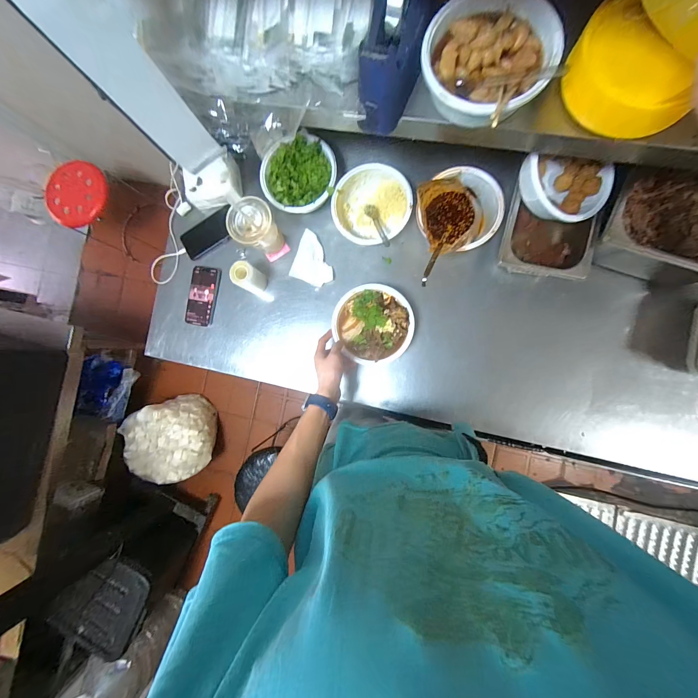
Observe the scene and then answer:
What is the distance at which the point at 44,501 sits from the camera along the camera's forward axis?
1052mm

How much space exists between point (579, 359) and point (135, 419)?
1660 mm

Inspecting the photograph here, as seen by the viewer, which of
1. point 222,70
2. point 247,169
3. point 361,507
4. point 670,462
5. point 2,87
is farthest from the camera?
point 2,87

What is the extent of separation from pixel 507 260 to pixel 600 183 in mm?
204

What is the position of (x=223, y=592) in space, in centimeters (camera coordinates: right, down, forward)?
(-11.2, 21.8, 26.2)

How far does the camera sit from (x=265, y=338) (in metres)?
0.716

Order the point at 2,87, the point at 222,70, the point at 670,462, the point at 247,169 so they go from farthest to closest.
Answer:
the point at 2,87 > the point at 247,169 > the point at 670,462 > the point at 222,70

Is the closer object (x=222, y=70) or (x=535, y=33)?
(x=535, y=33)

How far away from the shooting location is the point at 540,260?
612 mm

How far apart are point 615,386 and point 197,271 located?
981 mm

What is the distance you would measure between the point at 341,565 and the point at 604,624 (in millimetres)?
173

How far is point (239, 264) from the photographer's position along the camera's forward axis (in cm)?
63.7

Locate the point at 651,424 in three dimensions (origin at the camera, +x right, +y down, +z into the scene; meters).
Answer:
(0.623, 0.156, 0.605)

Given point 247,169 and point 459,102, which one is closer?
point 459,102

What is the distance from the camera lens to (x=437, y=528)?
0.927ft

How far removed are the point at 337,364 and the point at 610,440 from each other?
1.914ft

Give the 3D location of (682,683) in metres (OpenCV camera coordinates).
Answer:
(0.175, 0.176, 0.154)

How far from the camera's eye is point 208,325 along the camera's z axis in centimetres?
72.7

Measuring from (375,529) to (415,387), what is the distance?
40.5cm

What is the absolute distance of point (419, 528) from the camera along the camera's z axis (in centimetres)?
28.4

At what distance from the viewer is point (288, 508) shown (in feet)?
1.338

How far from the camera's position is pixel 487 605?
202 millimetres

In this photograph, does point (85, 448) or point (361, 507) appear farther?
point (85, 448)
